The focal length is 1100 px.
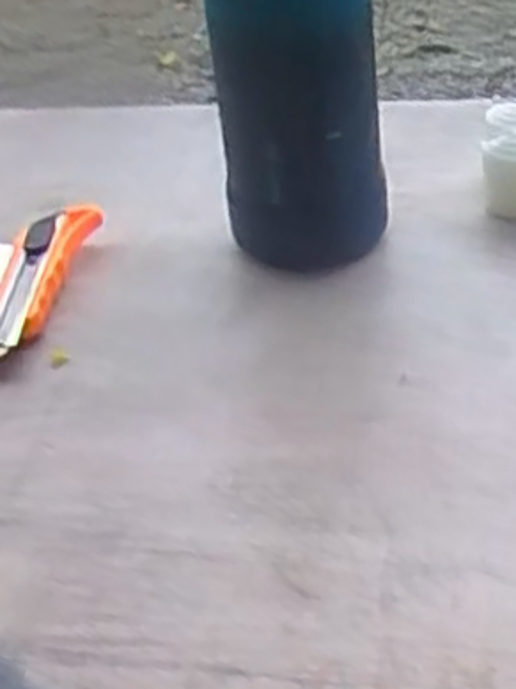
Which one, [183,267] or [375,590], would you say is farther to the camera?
[183,267]

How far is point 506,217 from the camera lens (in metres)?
0.660

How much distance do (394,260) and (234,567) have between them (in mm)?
249

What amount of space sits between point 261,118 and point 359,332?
0.125m

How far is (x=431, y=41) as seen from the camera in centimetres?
275.6

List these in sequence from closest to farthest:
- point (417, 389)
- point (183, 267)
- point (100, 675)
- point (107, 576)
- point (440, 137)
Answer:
point (100, 675) → point (107, 576) → point (417, 389) → point (183, 267) → point (440, 137)

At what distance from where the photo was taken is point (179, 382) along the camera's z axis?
0.550m

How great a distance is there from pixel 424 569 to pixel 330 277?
0.229 metres

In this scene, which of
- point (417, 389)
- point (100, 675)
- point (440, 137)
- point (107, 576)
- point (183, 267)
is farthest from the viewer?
point (440, 137)

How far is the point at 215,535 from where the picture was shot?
0.452m

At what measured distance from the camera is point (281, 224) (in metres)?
0.611

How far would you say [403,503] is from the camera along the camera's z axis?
0.452 metres

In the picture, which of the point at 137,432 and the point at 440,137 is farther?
the point at 440,137

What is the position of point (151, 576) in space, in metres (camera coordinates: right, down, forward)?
(-0.041, 0.090, 0.440)

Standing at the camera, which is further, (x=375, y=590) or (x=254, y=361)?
(x=254, y=361)

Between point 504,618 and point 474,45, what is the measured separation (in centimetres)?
252.4

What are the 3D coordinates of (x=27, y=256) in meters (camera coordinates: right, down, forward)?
(-0.131, -0.051, 0.645)

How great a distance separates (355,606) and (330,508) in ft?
0.167

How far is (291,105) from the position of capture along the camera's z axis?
569mm

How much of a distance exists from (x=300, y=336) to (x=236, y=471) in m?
0.111

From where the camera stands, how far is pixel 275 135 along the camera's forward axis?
0.580 metres

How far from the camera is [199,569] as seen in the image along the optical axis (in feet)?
1.439

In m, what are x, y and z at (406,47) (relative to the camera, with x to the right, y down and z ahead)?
(0.374, -0.749, 2.733)
